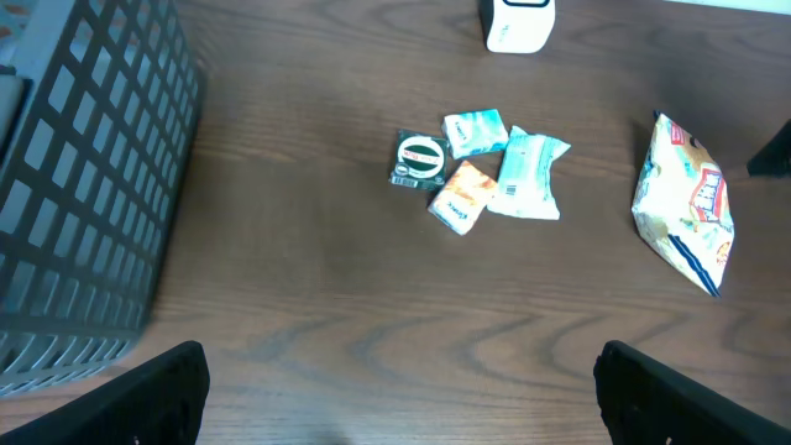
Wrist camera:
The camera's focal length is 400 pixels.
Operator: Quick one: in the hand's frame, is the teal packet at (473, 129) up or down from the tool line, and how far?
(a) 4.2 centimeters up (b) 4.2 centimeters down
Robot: b
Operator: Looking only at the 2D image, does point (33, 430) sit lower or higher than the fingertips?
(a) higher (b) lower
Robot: b
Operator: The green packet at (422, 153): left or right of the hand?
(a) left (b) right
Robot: b
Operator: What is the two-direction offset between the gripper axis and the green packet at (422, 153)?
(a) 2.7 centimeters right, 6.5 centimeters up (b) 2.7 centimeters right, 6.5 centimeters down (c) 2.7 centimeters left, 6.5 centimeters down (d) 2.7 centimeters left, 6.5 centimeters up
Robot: b
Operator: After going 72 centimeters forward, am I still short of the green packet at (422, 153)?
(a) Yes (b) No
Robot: b
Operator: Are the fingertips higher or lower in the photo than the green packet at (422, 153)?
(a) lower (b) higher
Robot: a
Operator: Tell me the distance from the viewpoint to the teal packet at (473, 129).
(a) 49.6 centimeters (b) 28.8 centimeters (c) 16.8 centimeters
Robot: a
